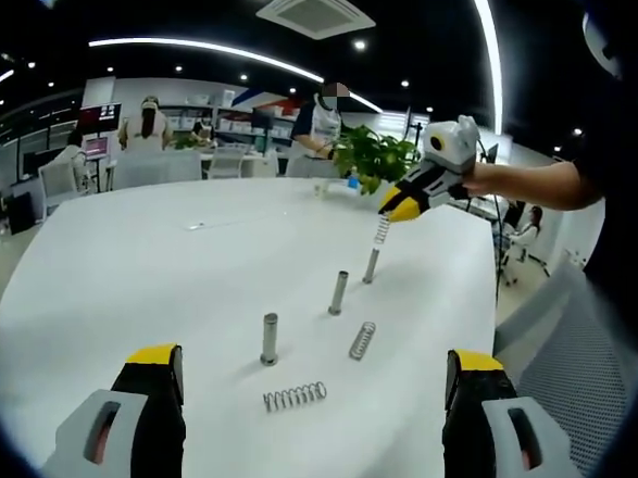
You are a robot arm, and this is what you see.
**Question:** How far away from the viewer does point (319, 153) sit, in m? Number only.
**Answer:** 1.49

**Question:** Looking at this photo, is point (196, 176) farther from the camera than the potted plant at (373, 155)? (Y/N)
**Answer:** Y

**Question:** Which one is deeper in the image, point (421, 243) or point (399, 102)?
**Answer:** point (399, 102)

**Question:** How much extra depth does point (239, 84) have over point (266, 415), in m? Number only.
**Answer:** 3.90

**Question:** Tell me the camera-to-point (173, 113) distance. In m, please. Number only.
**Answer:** 3.37

